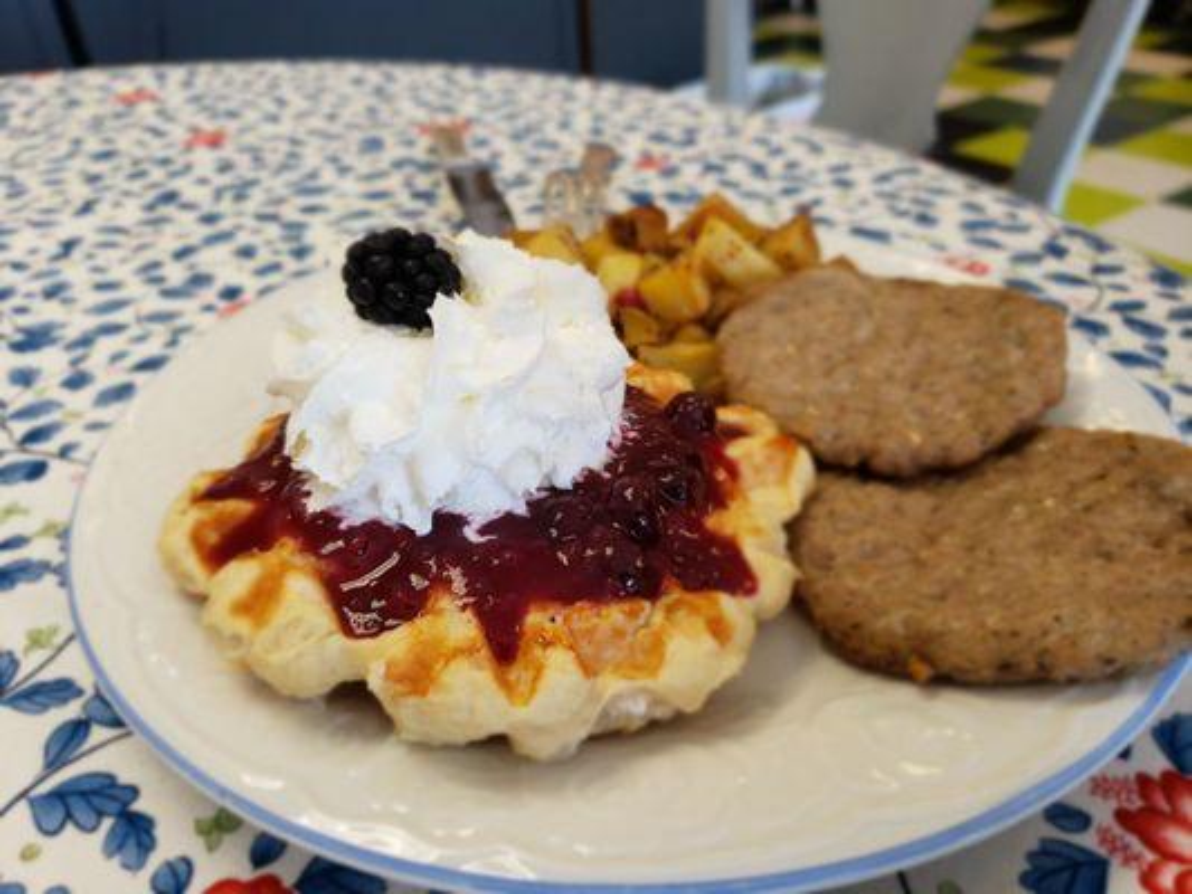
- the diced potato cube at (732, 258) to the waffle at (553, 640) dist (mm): 144
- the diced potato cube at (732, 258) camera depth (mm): 407
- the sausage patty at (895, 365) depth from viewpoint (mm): 368
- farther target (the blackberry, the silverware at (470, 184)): silverware
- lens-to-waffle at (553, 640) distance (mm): 299
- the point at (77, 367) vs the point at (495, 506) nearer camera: point at (495, 506)
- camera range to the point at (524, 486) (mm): 317
